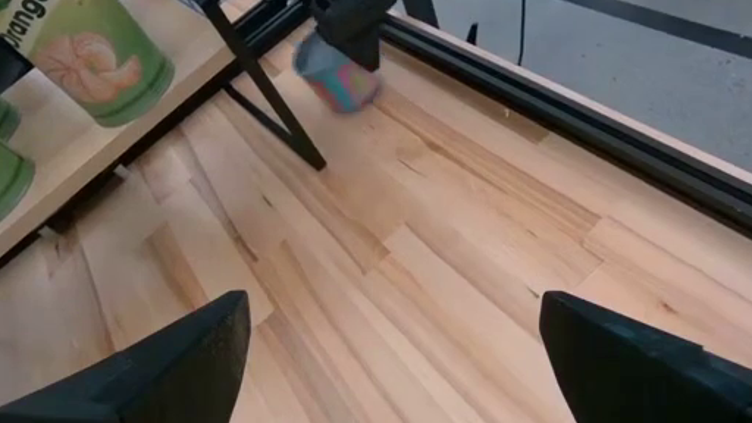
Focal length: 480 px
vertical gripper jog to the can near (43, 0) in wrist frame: up: 8.0 cm
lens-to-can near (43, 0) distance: 25.4 cm
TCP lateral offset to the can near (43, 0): left: 17.9 cm
